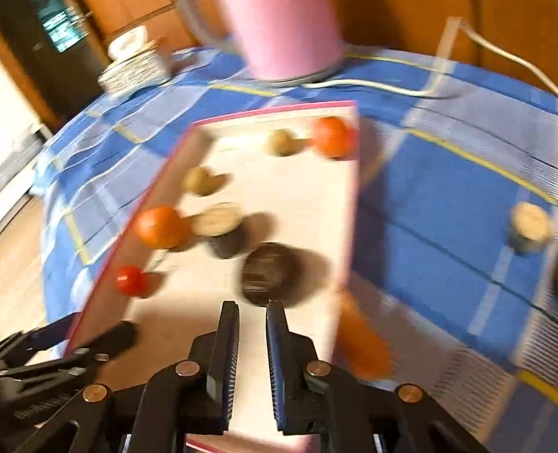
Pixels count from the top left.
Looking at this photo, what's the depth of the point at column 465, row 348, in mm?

approx. 146 mm

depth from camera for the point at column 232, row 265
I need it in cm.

approx. 22.1 cm

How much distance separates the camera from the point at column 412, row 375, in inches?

approx. 5.7 in

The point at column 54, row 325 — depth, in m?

approx. 0.192 m

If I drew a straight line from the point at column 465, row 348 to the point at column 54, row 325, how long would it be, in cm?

approx. 30.5 cm

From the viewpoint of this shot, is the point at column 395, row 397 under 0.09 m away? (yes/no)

yes

